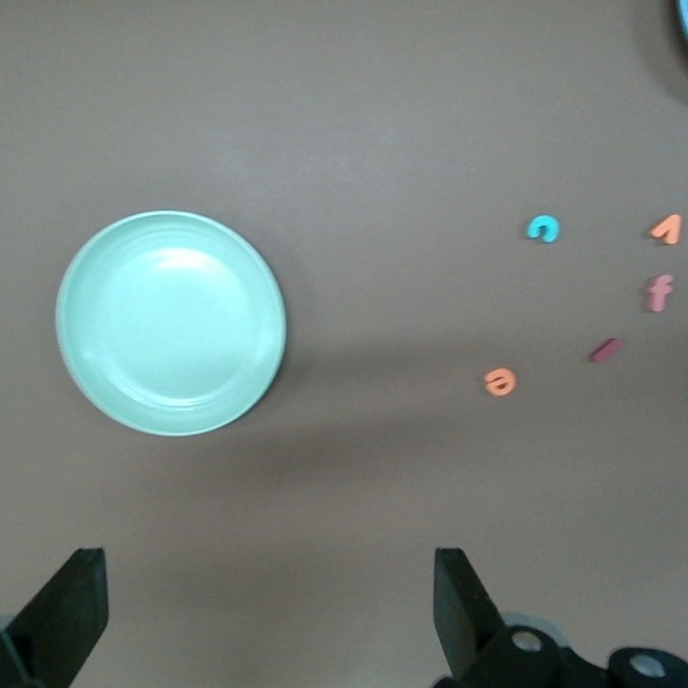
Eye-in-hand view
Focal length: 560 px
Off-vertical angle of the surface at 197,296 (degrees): 90°
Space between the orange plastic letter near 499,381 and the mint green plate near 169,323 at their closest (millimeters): 187 mm
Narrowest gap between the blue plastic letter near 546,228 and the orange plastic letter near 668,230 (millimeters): 81 mm
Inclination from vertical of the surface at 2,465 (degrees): 90°
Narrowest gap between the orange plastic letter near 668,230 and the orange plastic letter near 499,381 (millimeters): 170 mm
